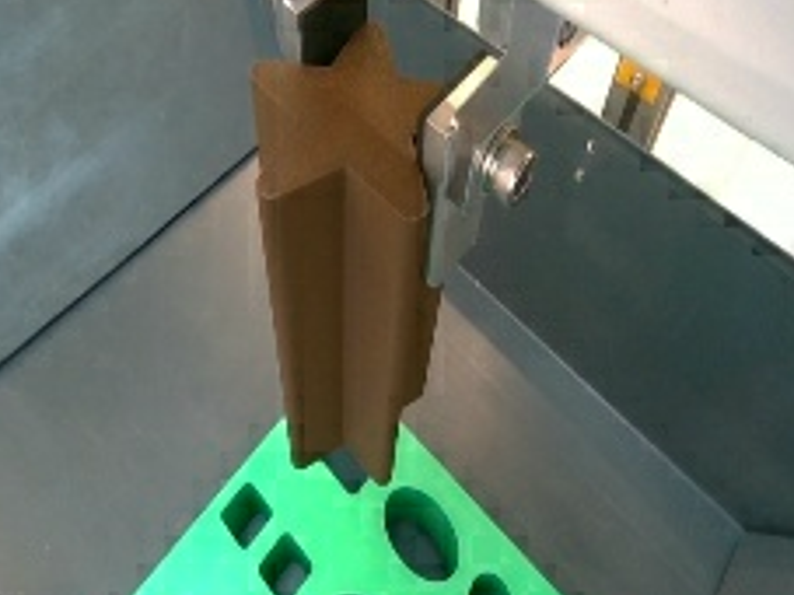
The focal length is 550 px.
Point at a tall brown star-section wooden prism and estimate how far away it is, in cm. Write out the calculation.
Pixel: (344, 201)
Endpoints: (266, 259), (423, 251)
Apparent span = sqrt((423 - 266)^2 + (259 - 251)^2) = 157 px
Real span ≈ 3.5 cm
Depth = focal length * real span / apparent span = 550 * 3.5 / 157 = 12.3 cm
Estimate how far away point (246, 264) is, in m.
0.523
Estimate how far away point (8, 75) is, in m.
0.431
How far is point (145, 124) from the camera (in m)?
0.508
